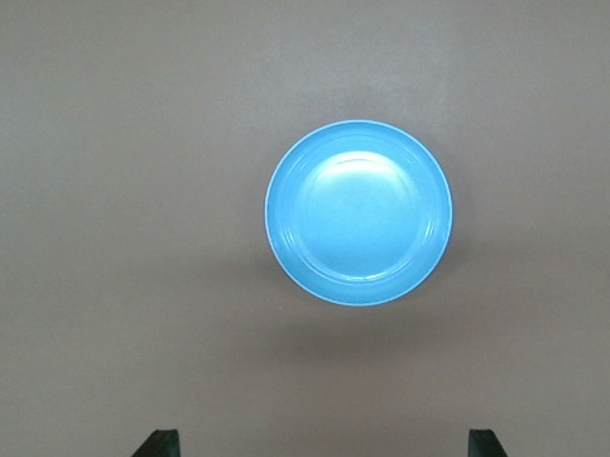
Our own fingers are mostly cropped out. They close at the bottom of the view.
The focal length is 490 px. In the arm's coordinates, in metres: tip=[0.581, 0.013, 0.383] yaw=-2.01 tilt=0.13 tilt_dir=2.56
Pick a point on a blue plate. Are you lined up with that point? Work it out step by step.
Blue plate: at (359, 211)
Going straight down, the gripper lands at: (352, 236)
Gap right in the image ≈ 0.008 m
Gap up in the image ≈ 0.028 m
Image right, in the arm's axes = (cos(yaw), sin(yaw)) = (cos(-2.01), sin(-2.01)) = (-0.425, -0.905)
Image up, in the arm's axes = (-sin(yaw), cos(yaw)) = (0.905, -0.425)
Move = gap right * image right + gap up * image up = 0.008 * (-0.425, -0.905) + 0.028 * (0.905, -0.425) = (0.022, -0.019) m
New position = tip + move = (0.581, 0.013) + (0.022, -0.019) = (0.603, -0.006) m
Distance to move = sqrt(0.022^2 + (-0.019)^2) = 0.029 m
Lined up (within 0.02 m)? 0.029 >= 0.02, so no
